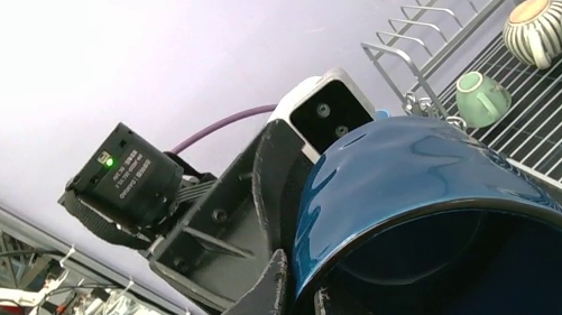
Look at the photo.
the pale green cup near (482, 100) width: 8.2 centimetres
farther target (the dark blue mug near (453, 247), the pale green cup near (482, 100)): The pale green cup
